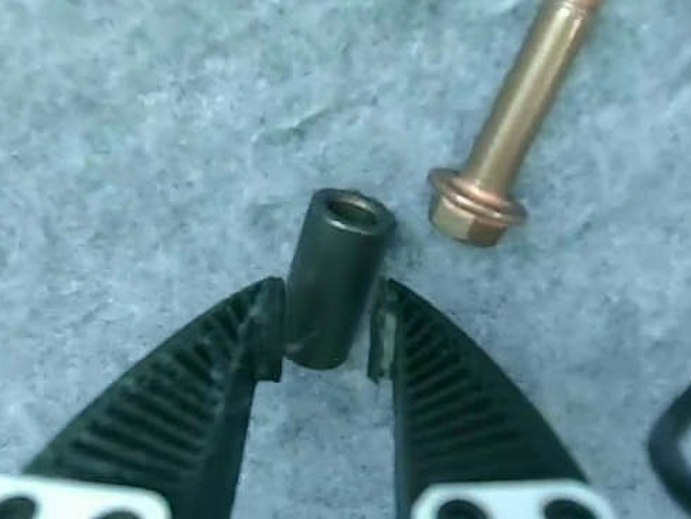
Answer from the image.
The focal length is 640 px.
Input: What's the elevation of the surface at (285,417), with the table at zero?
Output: Around 0.000 m.
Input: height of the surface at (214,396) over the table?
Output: Around 0.048 m.
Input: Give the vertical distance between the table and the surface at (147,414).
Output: Around 0.053 m.
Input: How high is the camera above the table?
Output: Around 0.121 m.
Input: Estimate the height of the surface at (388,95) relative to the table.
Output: Around 0.000 m.
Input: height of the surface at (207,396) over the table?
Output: Around 0.048 m.
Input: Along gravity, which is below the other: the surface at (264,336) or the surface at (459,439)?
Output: The surface at (264,336).
